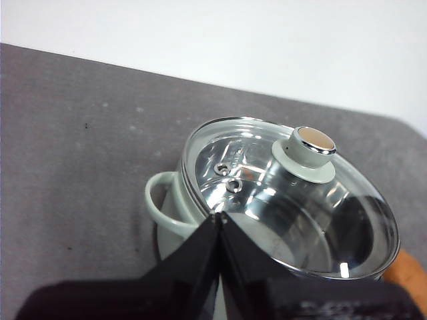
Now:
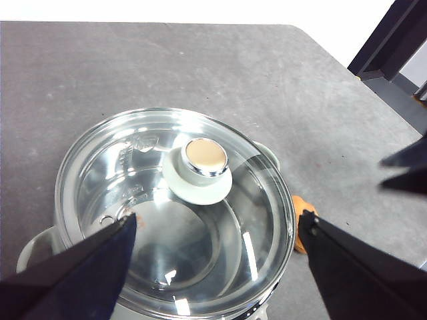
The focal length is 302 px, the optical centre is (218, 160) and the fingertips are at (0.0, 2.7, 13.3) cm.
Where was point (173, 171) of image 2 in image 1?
[282, 153]
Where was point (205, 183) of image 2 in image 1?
[311, 162]
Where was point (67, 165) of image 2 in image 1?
[195, 136]
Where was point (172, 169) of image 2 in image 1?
[282, 152]
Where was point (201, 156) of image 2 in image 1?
[311, 138]
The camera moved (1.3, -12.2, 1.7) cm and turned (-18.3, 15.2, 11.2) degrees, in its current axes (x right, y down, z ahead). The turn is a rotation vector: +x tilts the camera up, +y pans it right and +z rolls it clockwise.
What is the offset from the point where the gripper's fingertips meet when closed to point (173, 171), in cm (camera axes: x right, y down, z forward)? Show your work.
In image 1: (282, 153)
Lens distortion: small
Corrected for the turn = (282, 153) rotated by (18.3, -15.2, -11.2) degrees = (190, 48)
Disparity in y = 48 - 171 = -123 px
Pixels from centre = 48 - 160 = -112 px
Depth = (focal length * move down - pixels from centre * move ahead) / disparity = (302 * (-12.2) - (-112) * 1.7) / (-123) = (-3684.4 - (-190.4)) / (-123) = -3494 / (-123) = 28.4 cm
Right of the camera = (x - centre x) * depth / focal length = (173 - 218) * 28.4 / 302 = -4.2 cm
Down from the camera = (y - centre y) * depth / focal length = (171 - 160) * 28.4 / 302 = 1.0 cm
From the fingertips = (right, down, depth) - fingertips = (-4.2, 1.0, 28.4) - (0.0, 2.7, 13.3) = (-4.2, -1.7, 15.1) cm
Is that point where the fingertips would close? no
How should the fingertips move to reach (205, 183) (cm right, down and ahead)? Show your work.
In image 1: (311, 162)
Lens distortion: small
Corrected for the turn = (311, 162) rotated by (18.3, -15.2, -11.2) degrees = (220, 54)
Disparity in y = 54 - 183 = -129 px
Pixels from centre = 54 - 160 = -106 px
Depth = (focal length * move down - pixels from centre * move ahead) / disparity = (302 * (-12.2) - (-106) * 1.7) / (-129) = (-3684.4 - (-180.2)) / (-129) = -3504.2 / (-129) = 27.2 cm
Right of the camera = (x - centre x) * depth / focal length = (205 - 218) * 27.2 / 302 = -1.2 cm
Down from the camera = (y - centre y) * depth / focal length = (183 - 160) * 27.2 / 302 = 2.1 cm
From the fingertips = (right, down, depth) - fingertips = (-1.2, 2.1, 27.2) - (0.0, 2.7, 13.3) = (-1.2, -0.6, 13.9) cm
Is that point where the fingertips would close? no
